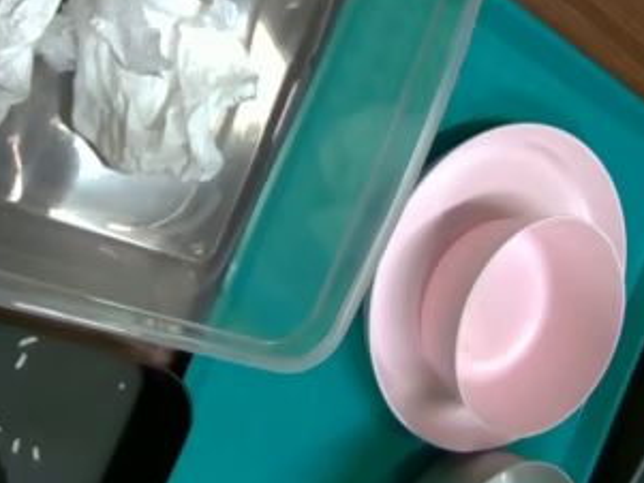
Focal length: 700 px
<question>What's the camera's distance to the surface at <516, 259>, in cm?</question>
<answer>It's 40 centimeters away.</answer>
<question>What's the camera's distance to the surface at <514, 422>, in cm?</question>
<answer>It's 38 centimeters away.</answer>
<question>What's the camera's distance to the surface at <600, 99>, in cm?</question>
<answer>It's 41 centimeters away.</answer>
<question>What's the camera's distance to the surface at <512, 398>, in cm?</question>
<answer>It's 40 centimeters away.</answer>
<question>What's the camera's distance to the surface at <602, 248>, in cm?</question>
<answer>It's 37 centimeters away.</answer>
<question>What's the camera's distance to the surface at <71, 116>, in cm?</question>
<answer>It's 26 centimeters away.</answer>
